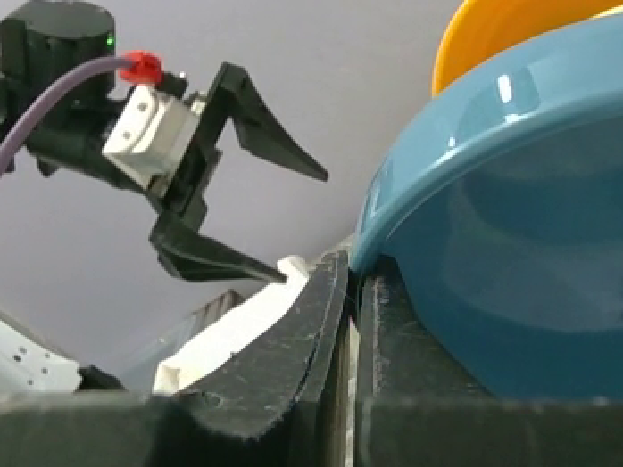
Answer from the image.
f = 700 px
(1) Which of these two is further from the camera: point x=147, y=73, point x=566, y=298?
Solution: Point x=147, y=73, by depth.
(2) depth from camera for point x=488, y=225
Solution: 0.173 meters from the camera.
(3) Camera-to-point x=152, y=90 range?
Solution: Approximately 0.430 meters.
(4) Depth ordering question: point x=156, y=72 in front of point x=234, y=161 relative to the camera? (Y/N)
Solution: Y
(5) Depth to point x=311, y=127, please.
Solution: I'd say 0.900 meters.
(6) Measure point x=311, y=127 to point x=234, y=161, straight line.
Solution: Just about 0.115 meters.
